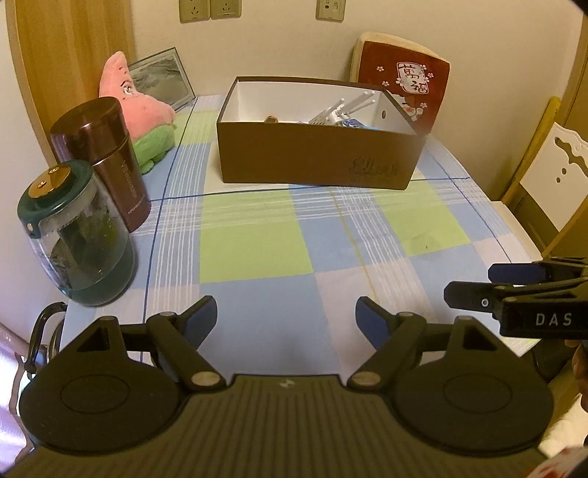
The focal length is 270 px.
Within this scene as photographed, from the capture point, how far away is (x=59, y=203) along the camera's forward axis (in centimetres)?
19.1

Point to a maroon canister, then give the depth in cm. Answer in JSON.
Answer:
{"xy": [107, 162], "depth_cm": 28.9}

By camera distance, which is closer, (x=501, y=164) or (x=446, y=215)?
(x=446, y=215)

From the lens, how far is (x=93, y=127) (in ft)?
0.840

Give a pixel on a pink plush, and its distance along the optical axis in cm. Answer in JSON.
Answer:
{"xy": [139, 114], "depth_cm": 39.9}

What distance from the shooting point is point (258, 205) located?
436 millimetres

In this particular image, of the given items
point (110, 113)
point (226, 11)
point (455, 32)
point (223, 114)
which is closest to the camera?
point (110, 113)

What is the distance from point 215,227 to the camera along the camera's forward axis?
0.400 meters

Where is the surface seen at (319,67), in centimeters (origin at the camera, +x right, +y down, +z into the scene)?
(10.3, -51.2, 73.1)

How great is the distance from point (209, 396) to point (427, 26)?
3.457ft

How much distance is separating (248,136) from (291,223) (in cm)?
14.8

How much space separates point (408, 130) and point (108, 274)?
53.0cm

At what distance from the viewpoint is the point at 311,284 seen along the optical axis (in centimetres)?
34.3

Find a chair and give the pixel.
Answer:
(551, 173)

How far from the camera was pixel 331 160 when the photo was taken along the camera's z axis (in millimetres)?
433

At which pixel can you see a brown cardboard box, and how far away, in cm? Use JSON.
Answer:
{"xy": [316, 154], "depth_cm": 42.4}

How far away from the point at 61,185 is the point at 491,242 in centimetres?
64.1

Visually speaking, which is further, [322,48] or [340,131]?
[322,48]

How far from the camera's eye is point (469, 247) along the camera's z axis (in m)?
0.395

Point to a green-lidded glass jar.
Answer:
(74,235)

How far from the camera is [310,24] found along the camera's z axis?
620 mm

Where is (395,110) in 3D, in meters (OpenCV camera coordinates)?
(0.228, -0.258, 0.499)
